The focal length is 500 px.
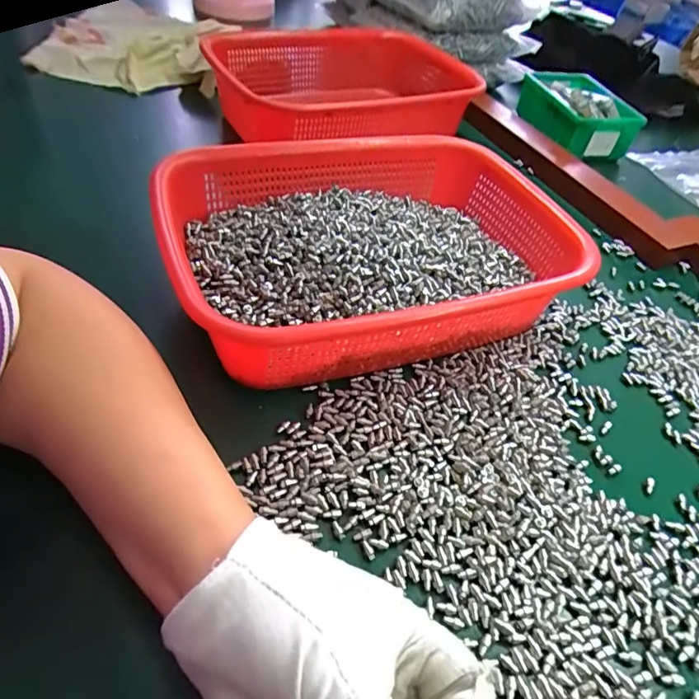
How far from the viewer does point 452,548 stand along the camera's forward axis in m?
0.260

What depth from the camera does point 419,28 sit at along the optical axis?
26.42 inches

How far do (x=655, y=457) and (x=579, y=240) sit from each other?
0.154 metres

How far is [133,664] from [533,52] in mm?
857

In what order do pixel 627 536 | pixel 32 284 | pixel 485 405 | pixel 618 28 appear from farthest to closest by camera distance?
pixel 618 28
pixel 485 405
pixel 627 536
pixel 32 284

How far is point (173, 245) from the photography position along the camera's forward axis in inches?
11.32

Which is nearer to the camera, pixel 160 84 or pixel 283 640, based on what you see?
pixel 283 640

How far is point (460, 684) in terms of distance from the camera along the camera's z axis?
6.62 inches

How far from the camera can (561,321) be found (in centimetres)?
39.8

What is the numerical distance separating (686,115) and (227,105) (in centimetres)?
67.5

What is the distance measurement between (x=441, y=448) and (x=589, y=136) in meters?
0.491

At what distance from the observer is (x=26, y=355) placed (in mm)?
230

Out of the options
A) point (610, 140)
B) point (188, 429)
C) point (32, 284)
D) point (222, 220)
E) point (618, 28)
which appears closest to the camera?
point (188, 429)

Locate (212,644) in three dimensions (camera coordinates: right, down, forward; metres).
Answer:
(-0.046, 0.098, 0.164)

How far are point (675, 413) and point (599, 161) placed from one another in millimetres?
404

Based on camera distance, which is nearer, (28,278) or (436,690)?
(436,690)

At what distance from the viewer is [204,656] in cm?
16.7

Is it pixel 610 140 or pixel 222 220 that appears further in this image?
pixel 610 140

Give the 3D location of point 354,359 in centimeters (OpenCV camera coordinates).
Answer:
(0.3, 0.6, 31.0)

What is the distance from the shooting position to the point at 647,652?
23.8 cm

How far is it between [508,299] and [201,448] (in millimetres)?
193

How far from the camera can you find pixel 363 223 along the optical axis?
38.0cm

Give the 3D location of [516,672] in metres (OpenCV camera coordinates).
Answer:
(0.076, 0.147, 0.225)
